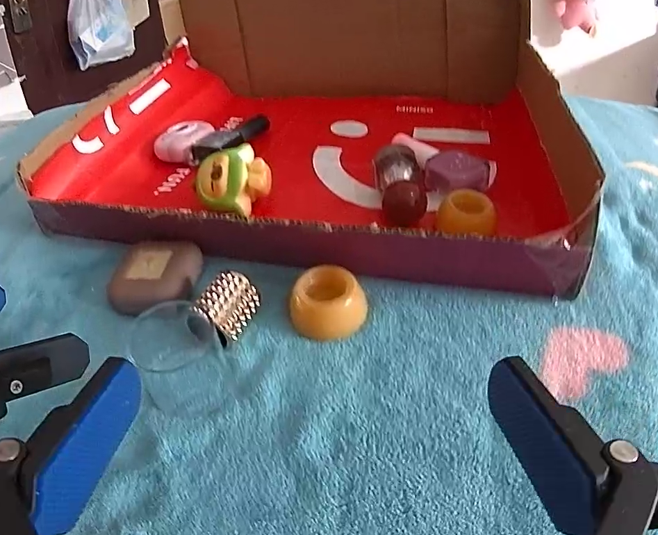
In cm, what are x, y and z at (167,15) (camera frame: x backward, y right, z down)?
(-37.0, -17.0, -26.5)

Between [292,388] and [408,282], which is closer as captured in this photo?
[292,388]

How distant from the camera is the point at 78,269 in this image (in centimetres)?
24.6

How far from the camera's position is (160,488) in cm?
14.1

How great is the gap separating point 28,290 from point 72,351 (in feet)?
0.449

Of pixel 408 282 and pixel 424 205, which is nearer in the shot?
pixel 408 282

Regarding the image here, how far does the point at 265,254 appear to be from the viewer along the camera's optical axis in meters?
0.226

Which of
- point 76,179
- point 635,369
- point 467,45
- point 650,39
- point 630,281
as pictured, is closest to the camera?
point 635,369

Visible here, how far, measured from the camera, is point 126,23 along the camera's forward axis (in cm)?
92.3

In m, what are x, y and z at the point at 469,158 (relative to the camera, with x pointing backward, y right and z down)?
(-0.264, 0.093, -0.071)

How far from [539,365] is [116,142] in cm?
36.2

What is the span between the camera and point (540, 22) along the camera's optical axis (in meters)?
1.118

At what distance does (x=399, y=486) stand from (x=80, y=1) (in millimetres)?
1232

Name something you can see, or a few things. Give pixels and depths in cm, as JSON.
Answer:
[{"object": "dark red ball", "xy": [405, 202], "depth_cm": 23.5}]

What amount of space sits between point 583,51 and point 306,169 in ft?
4.567

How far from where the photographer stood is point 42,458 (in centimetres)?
6.3

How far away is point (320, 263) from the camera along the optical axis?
222mm

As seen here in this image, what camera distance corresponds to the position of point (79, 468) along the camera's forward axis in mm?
72
